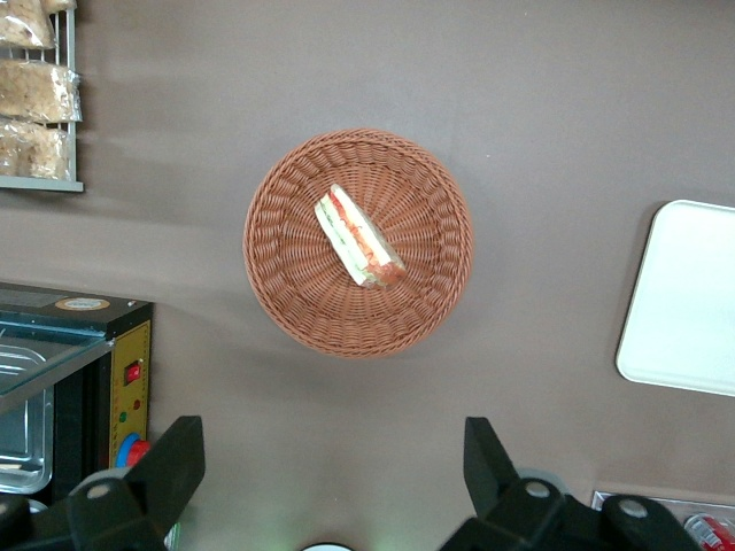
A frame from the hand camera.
How far does the camera sit from the cream tray located at (689, 299)?
Answer:
approximately 0.629 metres
The round reddish-brown wicker basket located at (288, 288) farther than the sandwich located at (358, 238) by?
Answer:
approximately 0.093 metres
depth of pixel (325, 509)
Answer:
approximately 0.698 metres
I'd like the distance from the camera to pixel (49, 441).
Answer:
approximately 0.535 metres
Pixel (164, 327) is how far from the camera?
Answer:
approximately 0.646 metres
Distance of pixel (652, 292) from the lens?
Answer:
approximately 0.628 metres
How far into the scene is pixel (456, 62), counting from the camera?
Answer:
approximately 0.579 metres
Camera-to-pixel (392, 61) range?
Answer:
approximately 0.579 metres
